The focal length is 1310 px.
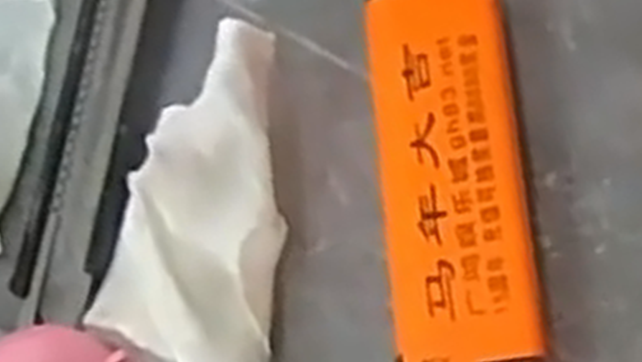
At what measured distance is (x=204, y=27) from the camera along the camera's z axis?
0.240 meters

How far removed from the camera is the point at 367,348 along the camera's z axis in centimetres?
21.6

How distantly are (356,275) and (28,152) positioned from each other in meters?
0.064

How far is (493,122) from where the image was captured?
21.3 cm

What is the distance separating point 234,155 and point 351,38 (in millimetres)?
38

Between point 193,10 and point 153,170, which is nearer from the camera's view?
point 153,170

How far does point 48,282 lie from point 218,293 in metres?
0.032

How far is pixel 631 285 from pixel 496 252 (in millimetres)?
25

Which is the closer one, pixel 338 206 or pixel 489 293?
pixel 489 293

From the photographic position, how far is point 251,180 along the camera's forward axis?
0.212m

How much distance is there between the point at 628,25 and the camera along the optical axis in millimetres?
229

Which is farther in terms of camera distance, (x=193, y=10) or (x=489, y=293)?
(x=193, y=10)

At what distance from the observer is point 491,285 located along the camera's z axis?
7.98 inches

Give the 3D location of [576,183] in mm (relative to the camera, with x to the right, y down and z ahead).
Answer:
(43, 0, 220)

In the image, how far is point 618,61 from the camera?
22.7 centimetres

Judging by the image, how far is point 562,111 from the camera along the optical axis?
0.226 m

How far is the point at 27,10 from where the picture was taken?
248 millimetres

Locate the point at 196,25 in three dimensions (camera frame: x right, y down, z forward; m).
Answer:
(-0.022, -0.028, 0.240)

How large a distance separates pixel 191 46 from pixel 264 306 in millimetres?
54

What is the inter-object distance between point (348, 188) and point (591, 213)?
0.041 metres

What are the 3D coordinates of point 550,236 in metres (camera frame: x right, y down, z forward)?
(0.038, 0.009, 0.217)
